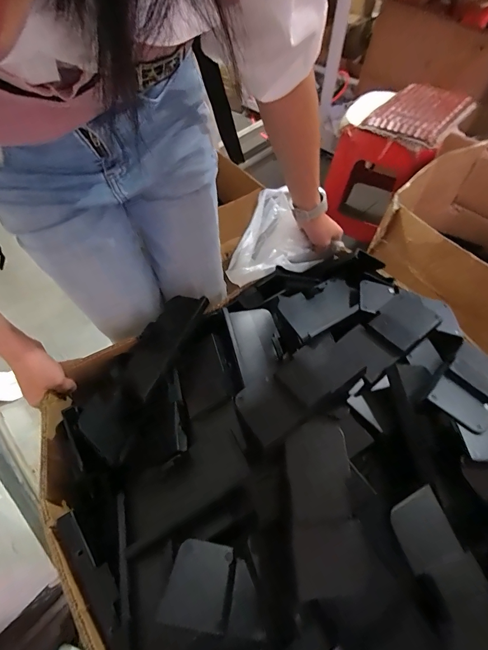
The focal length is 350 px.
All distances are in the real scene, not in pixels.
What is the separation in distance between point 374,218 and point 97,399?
1362 millimetres

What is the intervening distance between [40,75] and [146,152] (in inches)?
10.53

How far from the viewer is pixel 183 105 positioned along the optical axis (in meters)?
0.453

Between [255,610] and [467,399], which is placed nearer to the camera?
[255,610]

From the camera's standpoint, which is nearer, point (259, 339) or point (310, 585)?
point (310, 585)

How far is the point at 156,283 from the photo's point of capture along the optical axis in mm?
604

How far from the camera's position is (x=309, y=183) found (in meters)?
0.529

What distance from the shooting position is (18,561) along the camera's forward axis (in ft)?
1.989

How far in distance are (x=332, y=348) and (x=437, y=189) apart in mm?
1064

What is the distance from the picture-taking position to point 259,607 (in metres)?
0.341

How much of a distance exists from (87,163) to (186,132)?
0.133 m

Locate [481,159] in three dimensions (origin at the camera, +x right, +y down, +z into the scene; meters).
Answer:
(0.716, -0.499, 1.064)

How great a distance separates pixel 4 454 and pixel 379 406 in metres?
0.975

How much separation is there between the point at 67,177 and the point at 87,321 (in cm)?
92.0

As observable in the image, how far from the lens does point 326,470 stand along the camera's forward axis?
39.0 centimetres

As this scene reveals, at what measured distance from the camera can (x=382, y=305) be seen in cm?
53.3

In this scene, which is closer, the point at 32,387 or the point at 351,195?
the point at 32,387

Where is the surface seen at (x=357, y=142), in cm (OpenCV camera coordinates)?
(34.6, -55.3, 107.0)

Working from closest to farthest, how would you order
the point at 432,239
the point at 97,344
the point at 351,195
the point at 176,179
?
the point at 176,179
the point at 432,239
the point at 97,344
the point at 351,195

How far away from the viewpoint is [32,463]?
0.954 meters

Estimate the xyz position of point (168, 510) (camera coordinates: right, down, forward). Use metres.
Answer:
(-0.091, 0.224, 0.425)

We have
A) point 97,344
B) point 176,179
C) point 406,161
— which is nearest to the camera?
point 176,179

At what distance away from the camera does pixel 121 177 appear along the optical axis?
1.513 feet
